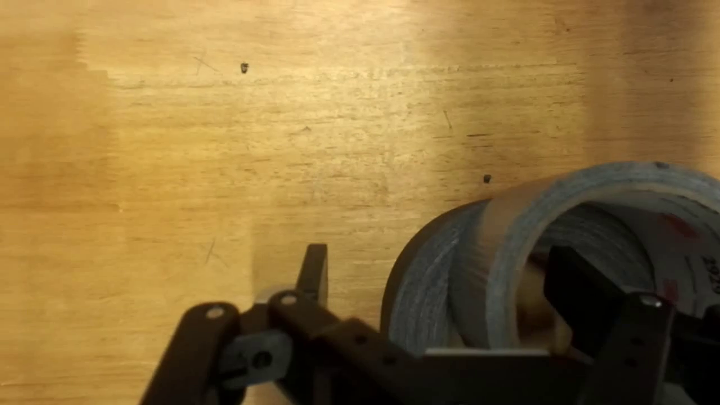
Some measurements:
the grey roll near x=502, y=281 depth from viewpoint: 12.7 cm
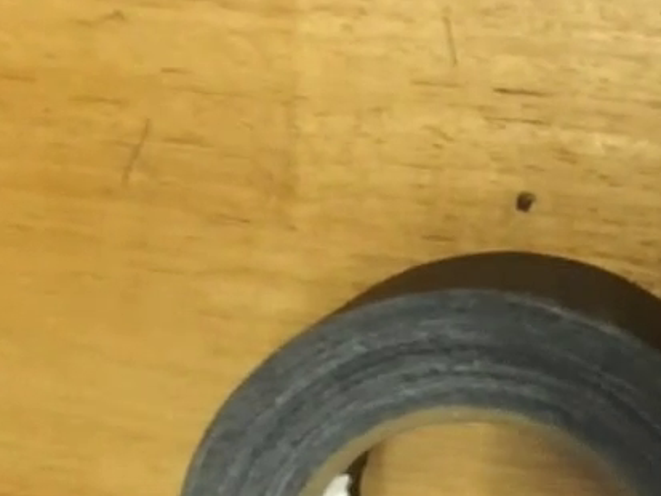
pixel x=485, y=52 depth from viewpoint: 26.1 cm
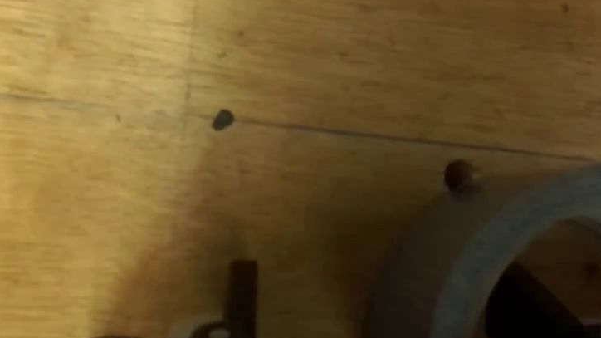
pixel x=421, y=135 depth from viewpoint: 17.9 cm
